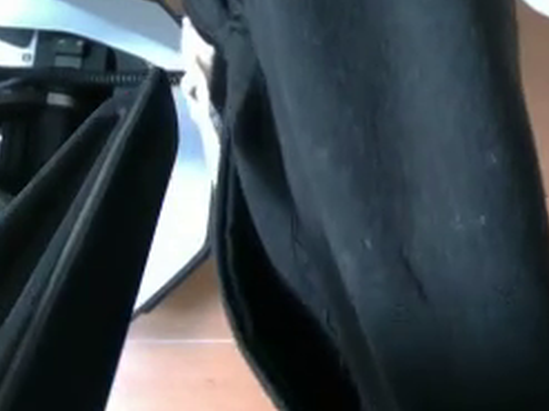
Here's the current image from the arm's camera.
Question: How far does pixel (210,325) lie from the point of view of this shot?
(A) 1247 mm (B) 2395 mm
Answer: A

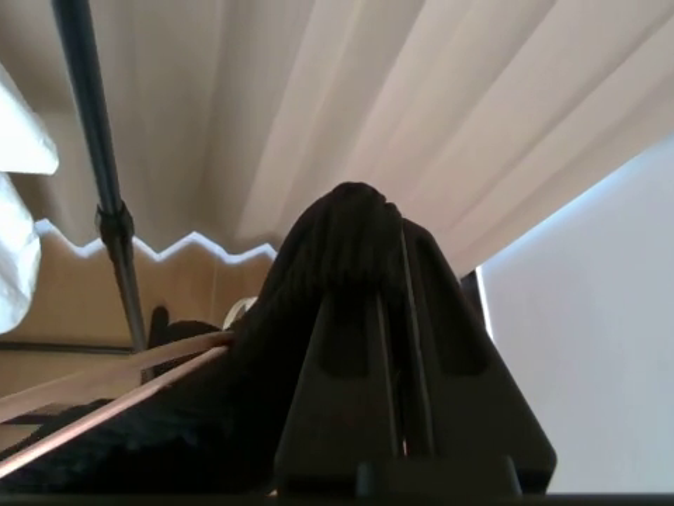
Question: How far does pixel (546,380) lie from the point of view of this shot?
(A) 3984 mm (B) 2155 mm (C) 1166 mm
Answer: C

